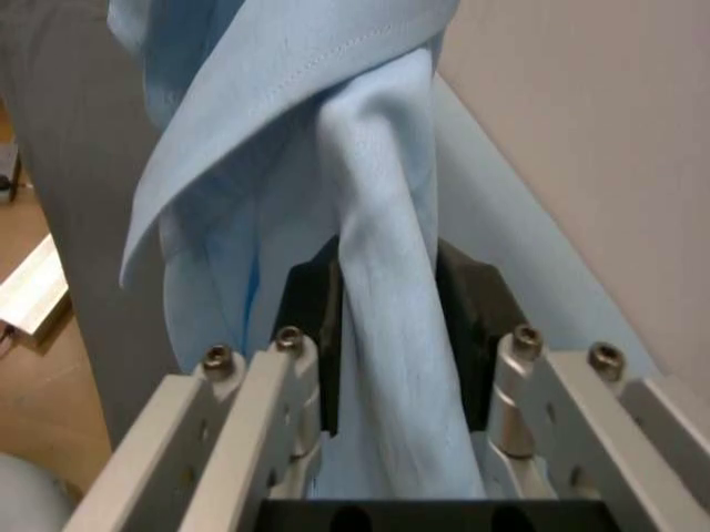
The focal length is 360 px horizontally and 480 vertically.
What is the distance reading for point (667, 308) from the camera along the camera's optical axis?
57.3cm

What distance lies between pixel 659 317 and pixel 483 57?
46.2cm

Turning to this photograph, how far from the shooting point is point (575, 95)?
0.602 metres

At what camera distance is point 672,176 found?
1.753ft

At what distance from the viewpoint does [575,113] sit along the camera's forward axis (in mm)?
608

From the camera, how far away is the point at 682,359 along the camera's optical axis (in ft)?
1.870

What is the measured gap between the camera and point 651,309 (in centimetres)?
58.8

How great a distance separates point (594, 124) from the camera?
592mm

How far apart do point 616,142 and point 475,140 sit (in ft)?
0.784

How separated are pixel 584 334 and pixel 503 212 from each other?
0.709 ft

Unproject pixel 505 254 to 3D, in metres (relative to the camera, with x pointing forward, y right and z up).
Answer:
(0.692, 0.299, 0.021)

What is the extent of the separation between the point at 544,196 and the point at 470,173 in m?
0.140

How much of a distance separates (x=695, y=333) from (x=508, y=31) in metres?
0.484

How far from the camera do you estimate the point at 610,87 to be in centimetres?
56.6

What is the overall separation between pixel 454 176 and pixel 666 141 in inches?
13.15

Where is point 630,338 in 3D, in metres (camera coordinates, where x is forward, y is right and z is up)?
(0.606, 0.479, -0.090)

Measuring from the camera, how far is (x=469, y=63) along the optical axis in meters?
0.719

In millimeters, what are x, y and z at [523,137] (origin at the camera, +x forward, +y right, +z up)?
(678, 327, 187)
